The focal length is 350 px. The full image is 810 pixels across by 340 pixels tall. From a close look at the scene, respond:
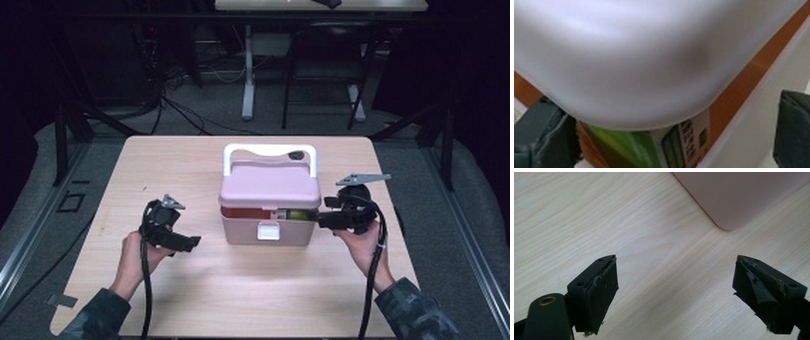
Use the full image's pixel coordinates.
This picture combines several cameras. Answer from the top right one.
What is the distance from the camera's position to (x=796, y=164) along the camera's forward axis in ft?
0.291

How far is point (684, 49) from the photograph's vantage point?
6.6 cm

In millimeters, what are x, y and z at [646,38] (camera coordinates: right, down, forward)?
(-3, -8, 64)

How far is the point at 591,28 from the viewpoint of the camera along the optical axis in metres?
0.065

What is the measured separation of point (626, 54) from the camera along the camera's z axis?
64 millimetres

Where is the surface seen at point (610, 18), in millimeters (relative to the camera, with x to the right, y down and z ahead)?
(-9, -12, 65)

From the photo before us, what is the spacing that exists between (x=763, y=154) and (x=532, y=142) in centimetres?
18.4

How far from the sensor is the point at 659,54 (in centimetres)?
6.4

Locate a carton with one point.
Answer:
[646,145]

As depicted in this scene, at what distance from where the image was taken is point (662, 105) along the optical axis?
6.9 centimetres

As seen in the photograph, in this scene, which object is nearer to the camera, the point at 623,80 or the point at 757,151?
the point at 623,80

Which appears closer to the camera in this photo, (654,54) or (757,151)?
(654,54)

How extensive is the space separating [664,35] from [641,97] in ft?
0.041

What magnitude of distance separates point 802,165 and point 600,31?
5.8cm

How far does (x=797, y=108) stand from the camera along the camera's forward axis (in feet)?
0.293

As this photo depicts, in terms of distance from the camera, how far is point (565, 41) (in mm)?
66
